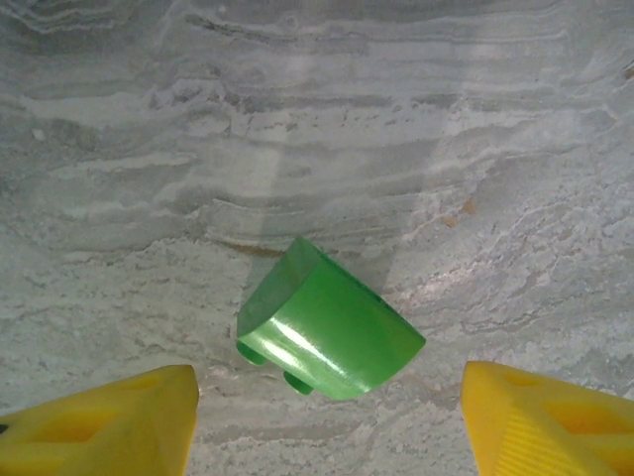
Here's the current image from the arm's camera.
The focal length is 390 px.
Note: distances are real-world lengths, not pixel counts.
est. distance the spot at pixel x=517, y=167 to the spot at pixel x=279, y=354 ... 4in
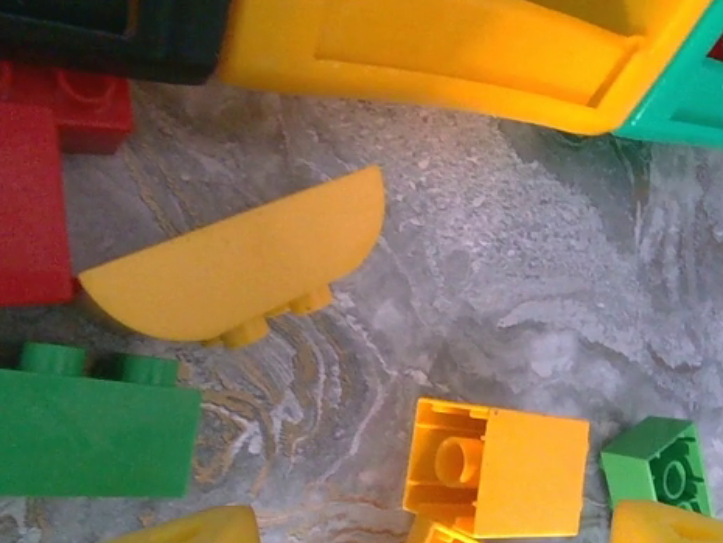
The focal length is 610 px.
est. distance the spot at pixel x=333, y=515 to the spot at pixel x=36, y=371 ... 3in
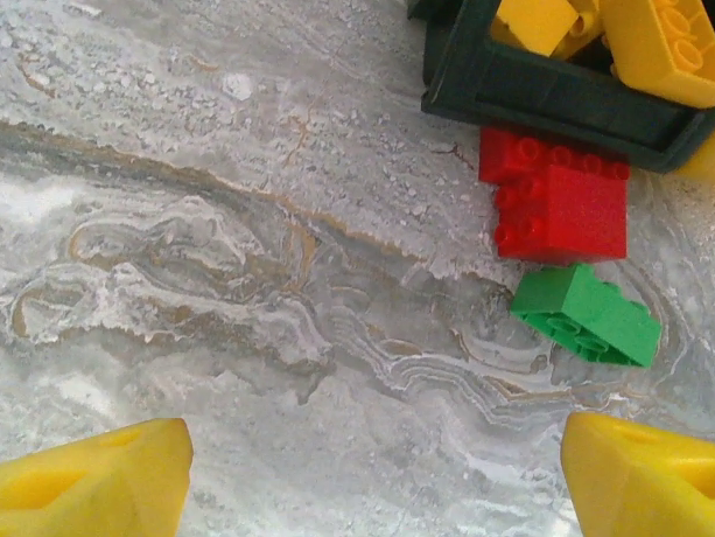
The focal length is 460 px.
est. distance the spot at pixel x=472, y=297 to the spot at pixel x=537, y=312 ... 1in
